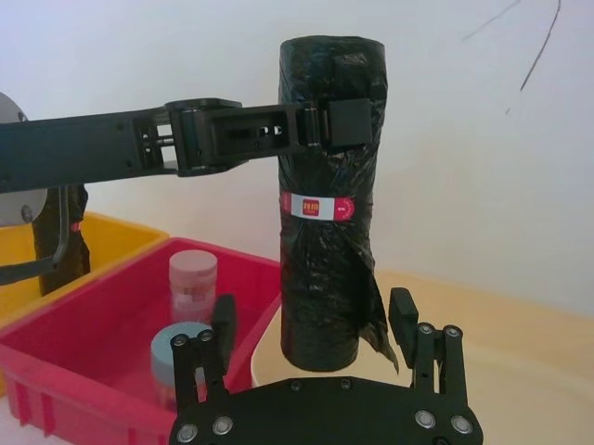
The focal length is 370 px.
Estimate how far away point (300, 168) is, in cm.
15.4
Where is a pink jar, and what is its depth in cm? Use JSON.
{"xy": [192, 268], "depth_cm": 37.2}
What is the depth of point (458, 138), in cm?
43.2
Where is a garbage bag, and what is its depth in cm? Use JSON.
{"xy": [332, 306], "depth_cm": 17.0}
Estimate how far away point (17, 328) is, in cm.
27.5
